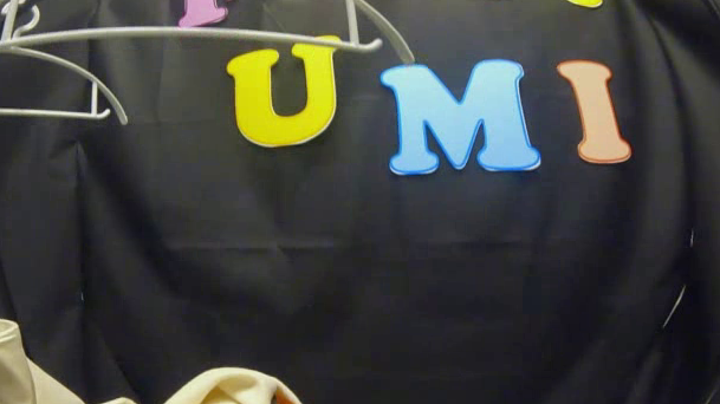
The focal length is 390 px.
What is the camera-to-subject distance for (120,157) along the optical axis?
32.95 inches

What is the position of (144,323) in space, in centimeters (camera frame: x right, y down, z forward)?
(-49.7, 32.4, 74.3)

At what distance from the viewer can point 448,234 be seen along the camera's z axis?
768mm

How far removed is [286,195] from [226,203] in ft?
0.46

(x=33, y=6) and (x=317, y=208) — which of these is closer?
(x=33, y=6)

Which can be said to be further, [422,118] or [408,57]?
[422,118]

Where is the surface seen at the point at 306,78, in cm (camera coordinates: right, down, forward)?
(-11.1, -33.3, 85.0)

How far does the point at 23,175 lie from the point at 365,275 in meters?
0.90

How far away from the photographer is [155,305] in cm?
75.2

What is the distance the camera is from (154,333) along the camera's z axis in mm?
738

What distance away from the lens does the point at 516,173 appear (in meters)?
0.77

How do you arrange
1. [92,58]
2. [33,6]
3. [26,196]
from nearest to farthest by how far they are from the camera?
[33,6] → [26,196] → [92,58]

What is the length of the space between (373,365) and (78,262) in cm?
79.3

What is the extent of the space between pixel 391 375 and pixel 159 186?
2.430 feet

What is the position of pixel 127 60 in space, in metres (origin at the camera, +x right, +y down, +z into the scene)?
(-0.646, -0.502, 0.892)

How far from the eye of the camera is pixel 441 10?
2.754ft

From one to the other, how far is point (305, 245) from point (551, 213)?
1.785 feet

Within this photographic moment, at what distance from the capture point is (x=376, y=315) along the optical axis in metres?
0.76

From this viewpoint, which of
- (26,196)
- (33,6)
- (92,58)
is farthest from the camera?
(92,58)

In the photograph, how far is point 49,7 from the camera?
29.65 inches

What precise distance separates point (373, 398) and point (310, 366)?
167 millimetres

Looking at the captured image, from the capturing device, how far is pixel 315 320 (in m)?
0.76

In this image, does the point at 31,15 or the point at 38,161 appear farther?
the point at 38,161
